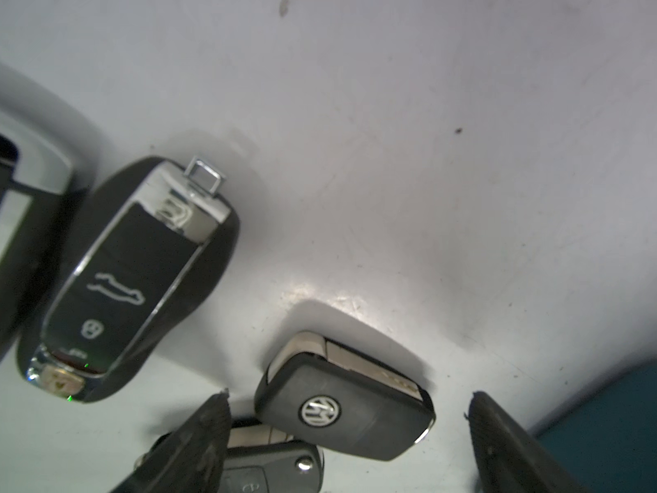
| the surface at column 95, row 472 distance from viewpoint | 0.117 metres. |
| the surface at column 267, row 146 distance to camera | 0.072 metres. |
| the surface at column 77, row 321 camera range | 0.067 metres. |
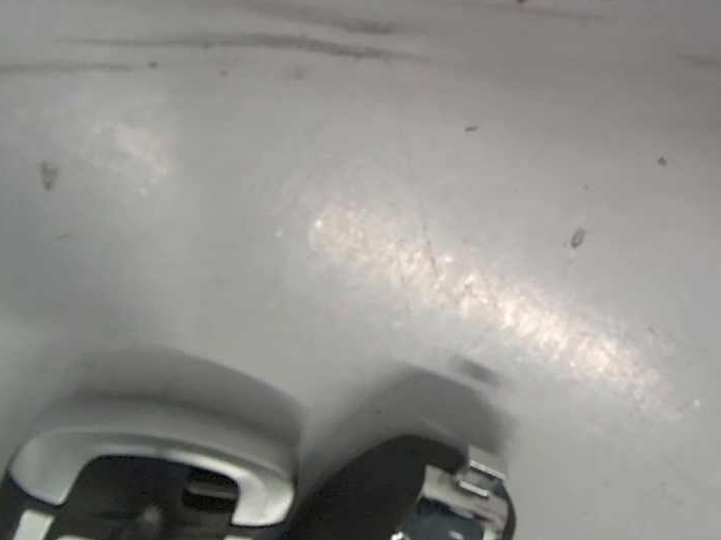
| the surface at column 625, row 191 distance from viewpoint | 0.095 metres. |
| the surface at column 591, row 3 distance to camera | 0.080 metres. |
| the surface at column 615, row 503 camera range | 0.134 metres. |
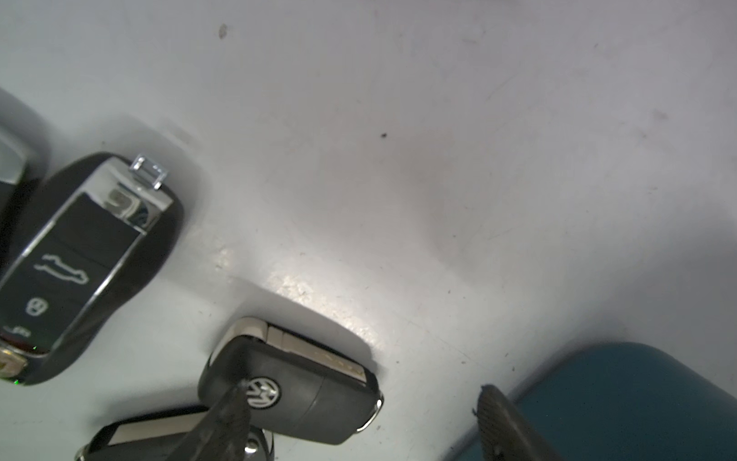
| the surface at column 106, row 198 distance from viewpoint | 0.073 metres. |
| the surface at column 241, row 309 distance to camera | 0.108 metres. |
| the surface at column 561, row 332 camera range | 0.147 metres. |
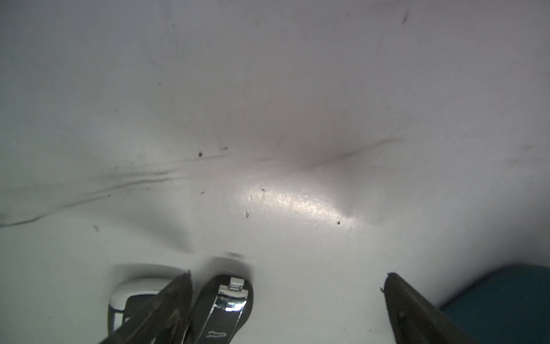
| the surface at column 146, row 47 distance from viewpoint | 0.063 metres. |
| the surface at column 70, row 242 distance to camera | 0.095 metres. |
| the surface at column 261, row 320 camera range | 0.143 metres. |
